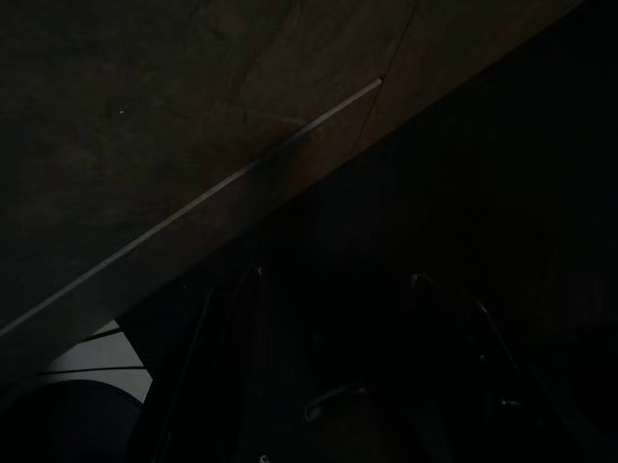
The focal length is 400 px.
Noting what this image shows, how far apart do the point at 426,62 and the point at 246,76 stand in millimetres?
270

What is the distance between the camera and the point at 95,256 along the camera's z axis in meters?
0.314

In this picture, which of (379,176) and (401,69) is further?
(379,176)

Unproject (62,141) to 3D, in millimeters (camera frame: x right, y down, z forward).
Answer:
(-111, -39, 173)

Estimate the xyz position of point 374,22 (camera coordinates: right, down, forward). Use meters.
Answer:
(0.044, -0.143, 0.270)

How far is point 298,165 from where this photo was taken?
471 mm

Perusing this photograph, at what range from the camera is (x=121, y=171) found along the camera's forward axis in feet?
0.745

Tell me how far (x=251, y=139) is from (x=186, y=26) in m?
0.152

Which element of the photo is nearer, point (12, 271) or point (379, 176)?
point (12, 271)

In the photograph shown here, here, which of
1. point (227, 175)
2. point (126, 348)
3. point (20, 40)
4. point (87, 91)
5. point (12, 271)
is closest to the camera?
point (20, 40)

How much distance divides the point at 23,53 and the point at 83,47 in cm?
1.9

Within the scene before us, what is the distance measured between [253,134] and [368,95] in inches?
6.09

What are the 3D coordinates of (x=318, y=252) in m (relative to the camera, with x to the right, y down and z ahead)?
(0.012, 0.041, 0.693)

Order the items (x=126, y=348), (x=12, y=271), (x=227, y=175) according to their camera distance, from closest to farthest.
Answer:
(x=12, y=271), (x=227, y=175), (x=126, y=348)

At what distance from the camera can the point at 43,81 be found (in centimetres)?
14.0

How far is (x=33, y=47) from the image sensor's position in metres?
0.126

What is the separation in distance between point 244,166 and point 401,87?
214mm

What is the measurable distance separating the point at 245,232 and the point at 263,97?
0.446 m

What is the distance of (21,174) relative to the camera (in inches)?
6.89

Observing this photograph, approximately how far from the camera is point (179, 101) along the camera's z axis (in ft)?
0.668

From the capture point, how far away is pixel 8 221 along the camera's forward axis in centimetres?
19.9

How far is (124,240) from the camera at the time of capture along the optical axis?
325 millimetres

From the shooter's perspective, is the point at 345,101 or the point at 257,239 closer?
the point at 345,101
